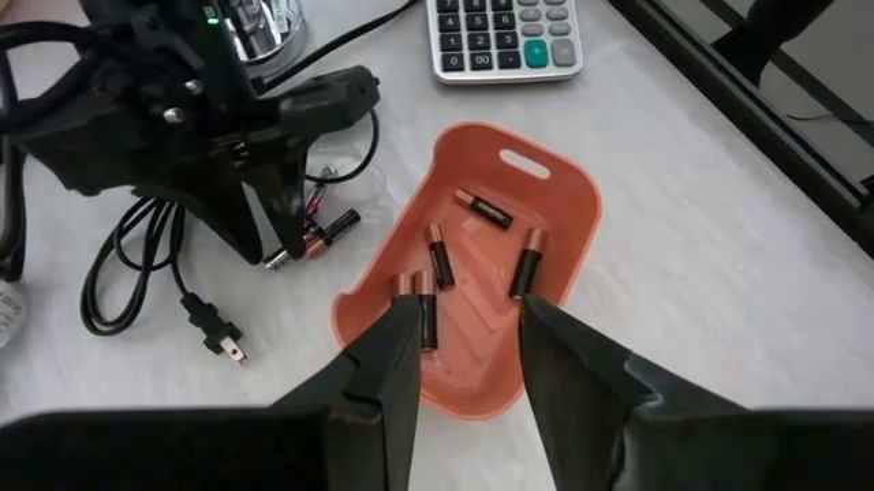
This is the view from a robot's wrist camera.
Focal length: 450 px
Gripper direction (vertical, image) to get closer to the orange tray at [471, 373]: down.
Which way the plug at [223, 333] moves to reach the orange tray at [471, 373], left or right in the image: right.
The vertical direction in the picture that takes the copper-topped battery at [481, 206] to the orange tray at [471, 373] is down.
direction to move the copper-topped battery at [481, 206] to reach the plug, left or right: left
From the black-and-copper battery at [536, 237], the jaws are off to the left as seen in the photo.
